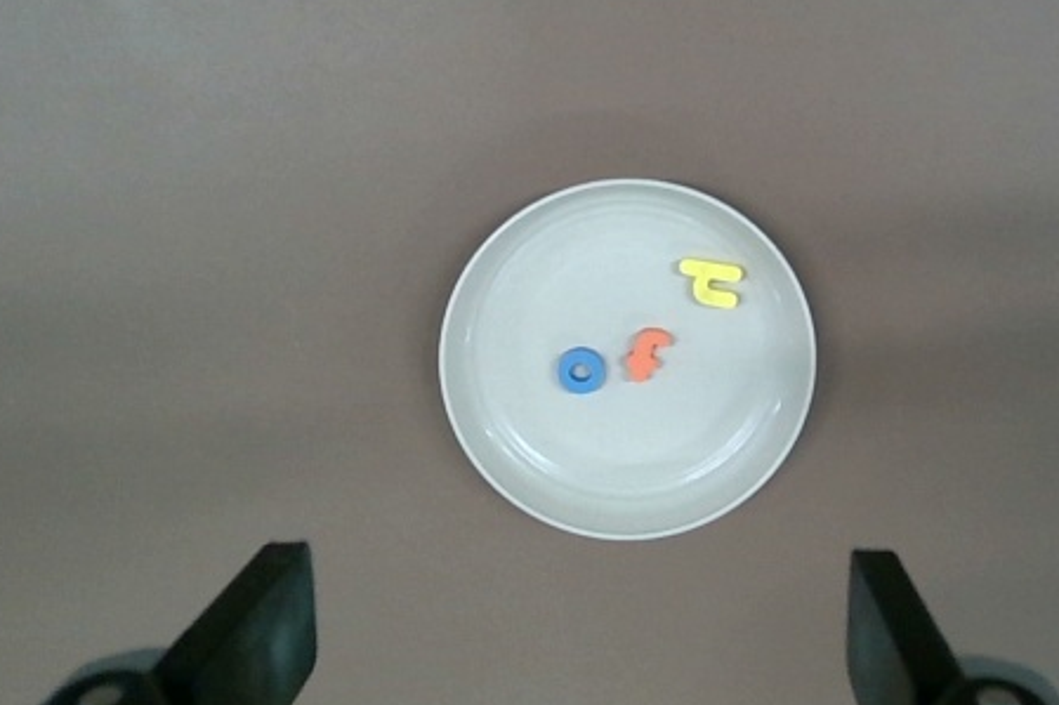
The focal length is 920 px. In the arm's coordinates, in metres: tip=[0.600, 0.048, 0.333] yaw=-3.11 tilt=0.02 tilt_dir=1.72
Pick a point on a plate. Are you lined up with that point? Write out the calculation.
Plate: at (630, 340)
Where the gripper would land: (621, 262)
Offset right in the image ~ 0.005 m
Offset up in the image ~ -0.043 m
Image right, in the arm's axes = (cos(yaw), sin(yaw)) = (cos(-3.11), sin(-3.11)) = (-1.000, -0.032)
Image up, in the arm's axes = (-sin(yaw), cos(yaw)) = (0.032, -1.000)
Move = offset right * image right + offset up * image up = 0.005 * (-1.000, -0.032) + (-0.043) * (0.032, -1.000) = (-0.006, 0.043) m
New position = tip + move = (0.600, 0.048) + (-0.006, 0.043) = (0.594, 0.091) m
Length of the move = sqrt((-0.006)**2 + 0.043**2) = 0.043 m
Lined up (within 0.02 m)? 0.043 >= 0.02, so no
